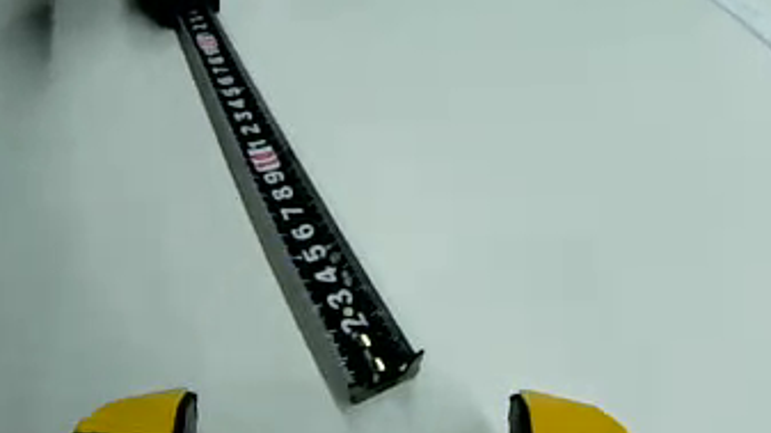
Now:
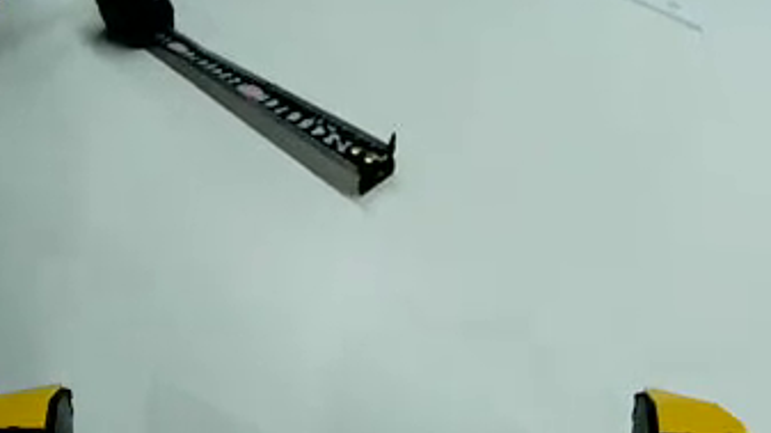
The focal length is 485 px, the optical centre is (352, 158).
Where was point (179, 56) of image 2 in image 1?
[203, 57]
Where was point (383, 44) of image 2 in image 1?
[482, 99]
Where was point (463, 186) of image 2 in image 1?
[507, 410]
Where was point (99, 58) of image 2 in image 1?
[124, 29]
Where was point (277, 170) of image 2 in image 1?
[260, 301]
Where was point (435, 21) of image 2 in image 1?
[566, 73]
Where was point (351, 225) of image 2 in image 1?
[324, 432]
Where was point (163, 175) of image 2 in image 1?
[123, 254]
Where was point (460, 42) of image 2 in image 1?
[592, 121]
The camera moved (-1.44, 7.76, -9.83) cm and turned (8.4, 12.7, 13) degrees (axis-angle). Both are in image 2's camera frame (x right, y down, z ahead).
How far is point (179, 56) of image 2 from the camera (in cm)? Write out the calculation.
Match in image 1: (203, 57)
Lens distortion: too large to triangulate
Depth by eye ≈ 32.6 cm
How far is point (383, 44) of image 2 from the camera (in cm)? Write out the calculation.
Match in image 1: (482, 99)
Lens distortion: small
With the camera's turn undone = (482, 99) rotated by (-8.4, -12.7, -13) degrees = (364, 156)
Shift in y = 156 - 44 = 112 px
Pixels from centre = 156 - 158 = -2 px
Depth = (focal length * move down - pixels from centre * move ahead) / shift = (485 * 7.76 - (-2) * (-9.83)) / 112 = (3763.6 - 19.66) / 112 = 3743.94 / 112 = 33.4 cm
